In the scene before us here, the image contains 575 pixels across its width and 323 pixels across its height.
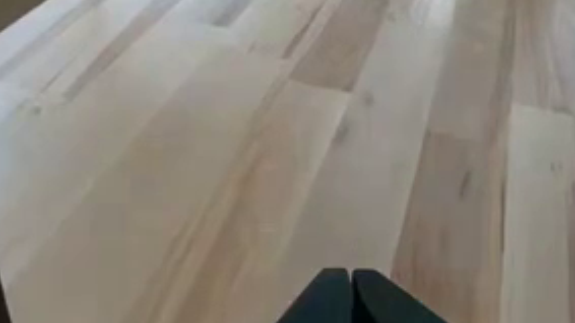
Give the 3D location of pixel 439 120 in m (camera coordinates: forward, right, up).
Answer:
(0.356, 0.083, 0.022)

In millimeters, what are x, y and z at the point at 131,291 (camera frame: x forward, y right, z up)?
(244, -58, -48)

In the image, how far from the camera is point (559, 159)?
33.5cm

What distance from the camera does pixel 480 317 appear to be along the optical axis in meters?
0.247

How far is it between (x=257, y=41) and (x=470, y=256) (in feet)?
0.662

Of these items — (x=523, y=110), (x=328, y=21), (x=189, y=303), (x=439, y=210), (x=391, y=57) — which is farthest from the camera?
(x=328, y=21)

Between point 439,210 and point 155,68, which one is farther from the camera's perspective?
point 155,68

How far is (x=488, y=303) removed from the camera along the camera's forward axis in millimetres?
253

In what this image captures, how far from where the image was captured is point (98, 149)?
31.2 centimetres

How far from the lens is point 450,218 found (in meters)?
0.291

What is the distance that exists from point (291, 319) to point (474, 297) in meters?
0.190

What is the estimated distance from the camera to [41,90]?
34.8 centimetres

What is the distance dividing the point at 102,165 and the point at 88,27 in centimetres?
13.8

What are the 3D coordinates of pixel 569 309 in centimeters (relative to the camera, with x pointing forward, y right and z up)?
(25.3, 11.1, -5.8)

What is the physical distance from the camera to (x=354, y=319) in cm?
8.5

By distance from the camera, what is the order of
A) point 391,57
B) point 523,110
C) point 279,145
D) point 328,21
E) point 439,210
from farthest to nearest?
point 328,21, point 391,57, point 523,110, point 279,145, point 439,210

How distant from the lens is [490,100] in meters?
0.376

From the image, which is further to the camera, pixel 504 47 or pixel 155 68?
pixel 504 47

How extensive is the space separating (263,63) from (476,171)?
0.463ft

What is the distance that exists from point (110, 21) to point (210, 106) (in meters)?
0.113

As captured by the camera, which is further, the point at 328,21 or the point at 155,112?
the point at 328,21

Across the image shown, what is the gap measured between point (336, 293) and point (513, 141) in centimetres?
27.7

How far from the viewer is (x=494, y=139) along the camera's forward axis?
1.133 ft
